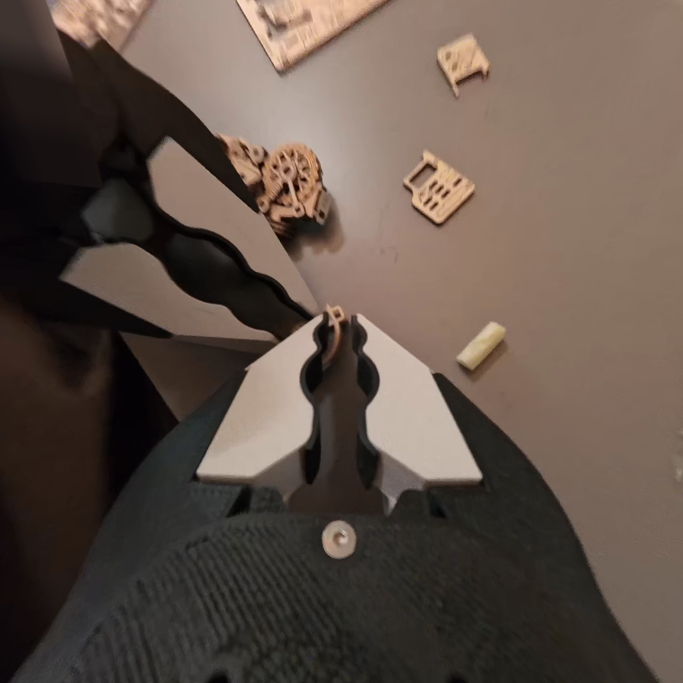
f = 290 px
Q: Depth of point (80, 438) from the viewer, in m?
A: ~0.163 m.
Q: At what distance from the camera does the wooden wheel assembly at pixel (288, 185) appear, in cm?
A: ~16.1 cm.
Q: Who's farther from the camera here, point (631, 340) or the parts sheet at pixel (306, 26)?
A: The parts sheet at pixel (306, 26).
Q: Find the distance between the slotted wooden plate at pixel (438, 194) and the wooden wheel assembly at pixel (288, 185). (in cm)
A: ~8.4 cm.
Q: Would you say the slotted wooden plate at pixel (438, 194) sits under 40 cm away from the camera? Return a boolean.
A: True
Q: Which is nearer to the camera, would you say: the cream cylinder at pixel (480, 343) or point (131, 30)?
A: The cream cylinder at pixel (480, 343).
